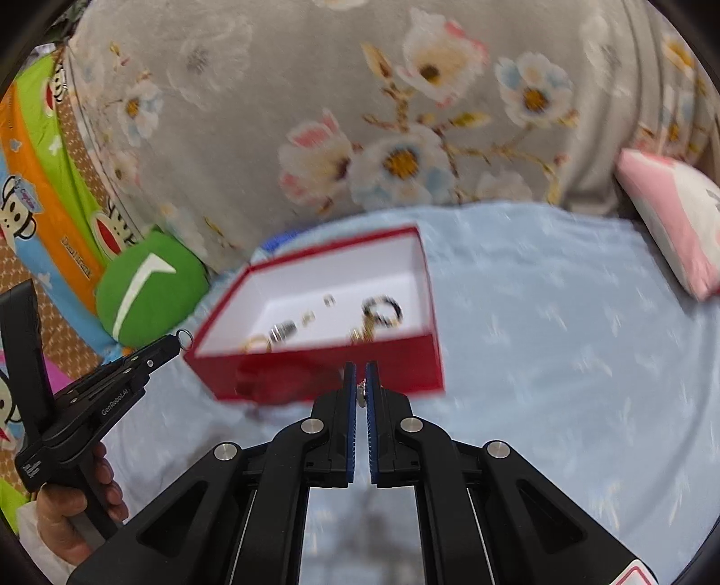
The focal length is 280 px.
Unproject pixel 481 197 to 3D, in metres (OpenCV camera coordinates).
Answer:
(0.257, -0.227, 0.533)

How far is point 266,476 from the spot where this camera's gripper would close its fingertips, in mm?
77

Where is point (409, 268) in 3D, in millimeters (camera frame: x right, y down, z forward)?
(82, -58, 474)

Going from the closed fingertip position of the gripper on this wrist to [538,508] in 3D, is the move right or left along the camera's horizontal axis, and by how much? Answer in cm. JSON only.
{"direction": "right", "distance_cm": 4.4}

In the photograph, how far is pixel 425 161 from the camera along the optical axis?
491 millimetres

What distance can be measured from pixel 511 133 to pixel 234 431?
26.61 inches

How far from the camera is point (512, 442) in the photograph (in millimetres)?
207

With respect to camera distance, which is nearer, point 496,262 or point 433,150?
point 496,262

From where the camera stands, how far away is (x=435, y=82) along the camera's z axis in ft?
1.198

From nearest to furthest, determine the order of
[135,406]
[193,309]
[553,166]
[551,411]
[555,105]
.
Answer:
[551,411], [555,105], [135,406], [553,166], [193,309]

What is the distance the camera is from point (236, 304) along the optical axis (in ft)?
1.498

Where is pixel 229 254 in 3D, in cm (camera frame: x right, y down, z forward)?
(-35.5, -12.8, 68.3)

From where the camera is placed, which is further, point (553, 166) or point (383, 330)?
point (553, 166)

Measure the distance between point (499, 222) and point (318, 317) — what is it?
14.52 inches

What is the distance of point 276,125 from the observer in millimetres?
444

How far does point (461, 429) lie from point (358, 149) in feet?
1.625

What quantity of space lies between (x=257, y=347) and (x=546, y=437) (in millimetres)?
421

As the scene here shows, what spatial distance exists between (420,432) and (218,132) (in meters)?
0.626

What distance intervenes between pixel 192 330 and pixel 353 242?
1.387 feet

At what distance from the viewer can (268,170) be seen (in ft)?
1.704

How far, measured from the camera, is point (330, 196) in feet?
1.869

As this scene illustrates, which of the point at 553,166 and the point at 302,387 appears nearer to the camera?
the point at 302,387

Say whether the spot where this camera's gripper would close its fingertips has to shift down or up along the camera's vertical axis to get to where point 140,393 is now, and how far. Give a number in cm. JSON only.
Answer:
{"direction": "down", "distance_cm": 2.0}

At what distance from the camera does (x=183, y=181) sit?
0.520 meters

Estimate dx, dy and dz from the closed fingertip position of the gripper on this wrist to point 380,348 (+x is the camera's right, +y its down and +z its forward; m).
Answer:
(0.016, 0.006, 0.124)

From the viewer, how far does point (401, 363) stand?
264 millimetres

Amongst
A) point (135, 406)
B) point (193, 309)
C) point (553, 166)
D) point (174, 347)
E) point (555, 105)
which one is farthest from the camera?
point (193, 309)
